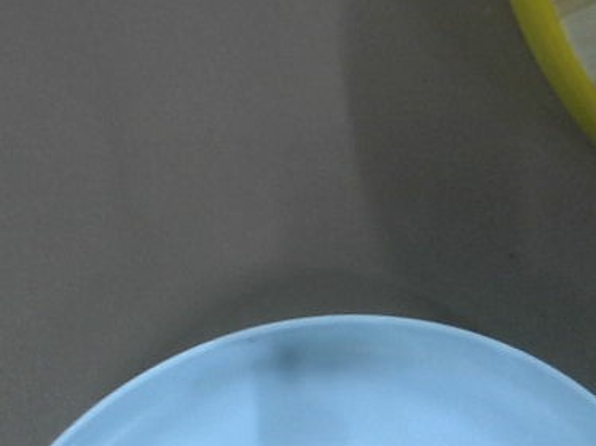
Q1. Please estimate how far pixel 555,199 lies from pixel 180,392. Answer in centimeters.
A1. 10.5 cm

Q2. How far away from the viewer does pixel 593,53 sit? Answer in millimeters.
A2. 166 mm

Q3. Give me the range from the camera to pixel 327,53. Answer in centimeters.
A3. 18.5 cm

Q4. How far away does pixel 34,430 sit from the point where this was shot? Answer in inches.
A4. 7.2 in

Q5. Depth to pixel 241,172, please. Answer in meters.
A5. 0.184 m

